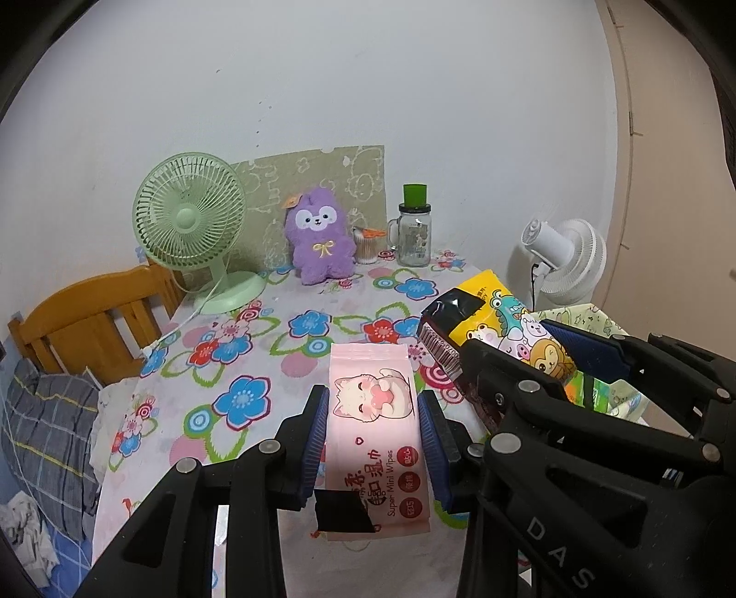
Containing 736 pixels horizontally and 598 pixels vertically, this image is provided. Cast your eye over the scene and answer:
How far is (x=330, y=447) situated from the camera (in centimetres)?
10.3

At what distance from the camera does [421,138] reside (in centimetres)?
60.4

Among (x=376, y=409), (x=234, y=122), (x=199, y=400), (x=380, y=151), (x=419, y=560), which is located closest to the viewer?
(x=376, y=409)

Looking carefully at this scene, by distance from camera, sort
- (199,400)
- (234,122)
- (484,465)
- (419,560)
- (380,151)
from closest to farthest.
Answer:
(484,465), (419,560), (199,400), (234,122), (380,151)

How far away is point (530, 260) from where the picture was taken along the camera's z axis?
0.893 meters

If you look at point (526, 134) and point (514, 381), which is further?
point (526, 134)

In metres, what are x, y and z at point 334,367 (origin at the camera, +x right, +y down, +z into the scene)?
(-0.017, 0.022, 0.131)

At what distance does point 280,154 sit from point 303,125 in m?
0.089

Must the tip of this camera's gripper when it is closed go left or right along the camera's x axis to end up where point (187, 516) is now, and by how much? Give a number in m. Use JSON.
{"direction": "left", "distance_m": 0.042}

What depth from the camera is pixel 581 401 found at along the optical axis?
0.713 feet

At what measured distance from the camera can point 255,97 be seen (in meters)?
0.453

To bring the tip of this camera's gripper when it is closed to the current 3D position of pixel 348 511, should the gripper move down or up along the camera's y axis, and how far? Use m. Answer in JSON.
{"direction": "down", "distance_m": 0.035}

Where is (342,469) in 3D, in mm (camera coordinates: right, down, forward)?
(-11, 57, 98)

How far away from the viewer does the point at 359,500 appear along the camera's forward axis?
0.090 m

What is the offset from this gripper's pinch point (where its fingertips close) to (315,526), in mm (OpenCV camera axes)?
(-49, 147, 70)

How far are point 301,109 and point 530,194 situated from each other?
729mm

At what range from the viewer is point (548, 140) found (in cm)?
65.8

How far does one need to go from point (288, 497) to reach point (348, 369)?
73 millimetres

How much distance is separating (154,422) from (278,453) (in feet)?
1.181

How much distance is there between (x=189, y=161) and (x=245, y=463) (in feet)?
1.571

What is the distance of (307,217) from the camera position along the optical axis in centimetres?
57.1

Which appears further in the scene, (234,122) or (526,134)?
(526,134)

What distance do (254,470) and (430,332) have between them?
0.319 ft

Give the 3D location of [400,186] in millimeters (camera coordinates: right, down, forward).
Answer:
(76, -345, 667)

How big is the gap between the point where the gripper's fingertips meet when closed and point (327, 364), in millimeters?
260

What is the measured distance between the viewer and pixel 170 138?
43.3 cm

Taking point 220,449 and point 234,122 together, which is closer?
point 220,449
